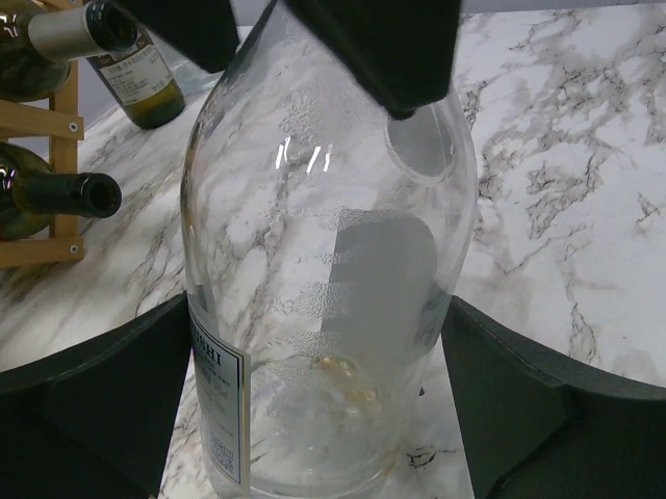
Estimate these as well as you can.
[request] Pulling a string tight with the gold-capped bottle at [137, 77] as the anchor and the slat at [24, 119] as the far end, which way does it stretch in the image, left or right?
[reply] left
[request] Flicking between left and right images of a stereo camera here, which would appear to jump more: the gold-capped bottle at [137, 77] or the dark-necked bottle at [35, 194]?
[reply] the dark-necked bottle
[request] Would it be a mistake to say the gold-capped bottle at [137, 77] is farther from the camera than the slat?
[reply] no
[request] The gold-capped bottle at [137, 77] is not as close as the slat to which side edge of the photo, left or right?
[reply] left
[request] Reading the photo as a north-up map, which of the dark-necked bottle at [35, 194] or the slat would you reach first when walking in from its northern edge?
[reply] the slat
